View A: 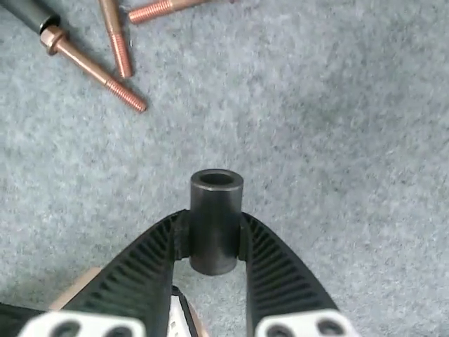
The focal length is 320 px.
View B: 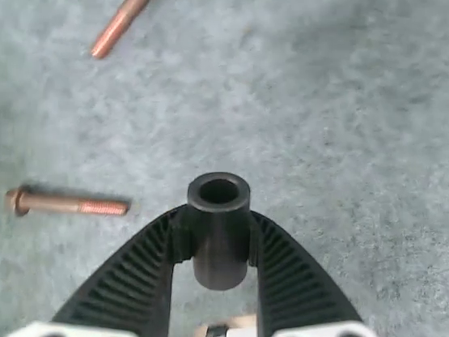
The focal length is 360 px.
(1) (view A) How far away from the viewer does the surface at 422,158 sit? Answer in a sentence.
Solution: The estimated depth of the surface at 422,158 from the camera is 25.6 centimetres.
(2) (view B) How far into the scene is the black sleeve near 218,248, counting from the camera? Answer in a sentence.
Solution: The camera is separated from the black sleeve near 218,248 by 11.8 centimetres.
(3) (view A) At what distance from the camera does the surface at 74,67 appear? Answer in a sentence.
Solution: The depth of the surface at 74,67 is 21.7 centimetres.
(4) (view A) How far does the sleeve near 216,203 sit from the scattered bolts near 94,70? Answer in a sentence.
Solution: distance from the scattered bolts near 94,70 to the sleeve near 216,203 is roughly 14.7 centimetres
